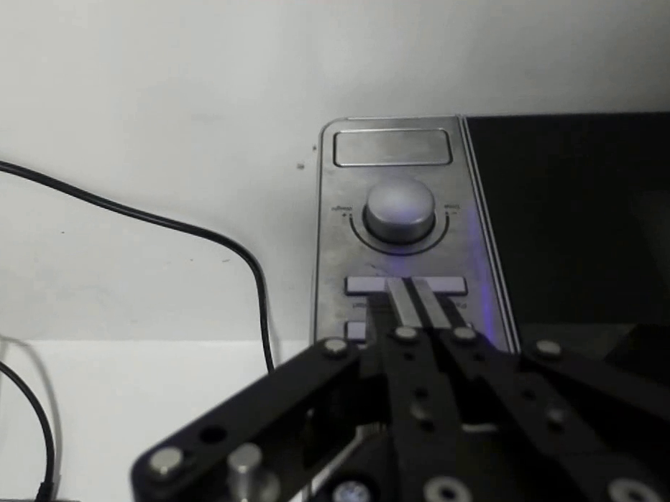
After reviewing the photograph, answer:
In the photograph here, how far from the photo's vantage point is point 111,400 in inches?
19.60

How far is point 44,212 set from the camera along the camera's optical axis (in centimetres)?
36.1

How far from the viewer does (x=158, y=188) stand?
34.0cm

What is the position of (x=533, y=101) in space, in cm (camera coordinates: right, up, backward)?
(11.2, 8.4, -28.4)

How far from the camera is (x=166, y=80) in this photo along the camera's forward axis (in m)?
0.271

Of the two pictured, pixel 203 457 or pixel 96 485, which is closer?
pixel 203 457

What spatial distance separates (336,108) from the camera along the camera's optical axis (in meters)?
0.286

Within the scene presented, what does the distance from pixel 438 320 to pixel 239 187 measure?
9.12 inches

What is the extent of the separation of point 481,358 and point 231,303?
0.372 metres

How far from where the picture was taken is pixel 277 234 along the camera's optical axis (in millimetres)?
379

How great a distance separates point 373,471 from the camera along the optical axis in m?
0.083

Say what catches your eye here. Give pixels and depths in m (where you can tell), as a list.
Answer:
- long pale button (365,284)
- round knob (400,205): 0.220 m

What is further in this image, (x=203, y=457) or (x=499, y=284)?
(x=499, y=284)

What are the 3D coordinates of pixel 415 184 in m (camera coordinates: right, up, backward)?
(0.037, 0.030, -0.226)

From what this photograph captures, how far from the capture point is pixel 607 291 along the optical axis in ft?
0.679

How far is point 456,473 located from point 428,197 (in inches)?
6.24

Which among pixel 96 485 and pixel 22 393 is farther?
pixel 22 393

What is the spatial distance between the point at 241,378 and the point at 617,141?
0.394m
